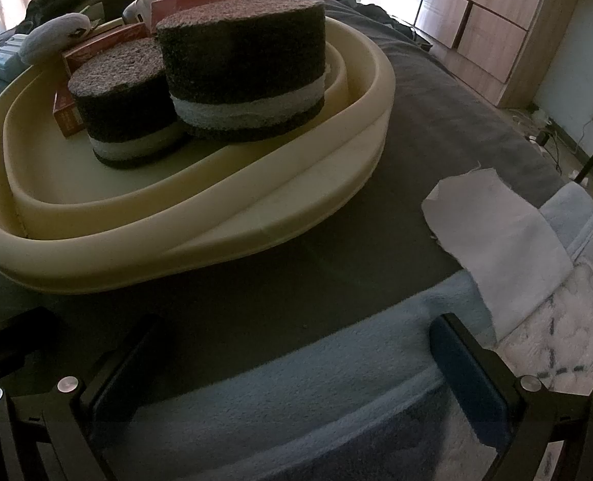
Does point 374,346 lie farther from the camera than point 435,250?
no
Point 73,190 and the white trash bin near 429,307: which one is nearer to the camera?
I'd need a view that shows the white trash bin, and this one doesn't.
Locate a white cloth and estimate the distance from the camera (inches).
495,226, 5.4 in
